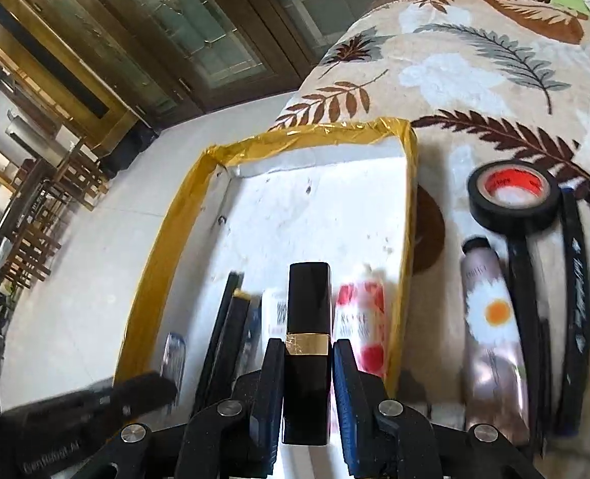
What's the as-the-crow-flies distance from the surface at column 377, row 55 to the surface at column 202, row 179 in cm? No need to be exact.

25 cm

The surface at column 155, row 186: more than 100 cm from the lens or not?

yes

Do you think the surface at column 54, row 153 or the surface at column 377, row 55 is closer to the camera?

the surface at column 377, row 55

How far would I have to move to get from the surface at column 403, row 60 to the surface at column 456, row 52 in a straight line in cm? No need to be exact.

6 cm

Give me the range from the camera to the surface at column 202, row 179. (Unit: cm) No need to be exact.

27 cm

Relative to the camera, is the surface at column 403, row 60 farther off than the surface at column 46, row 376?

no

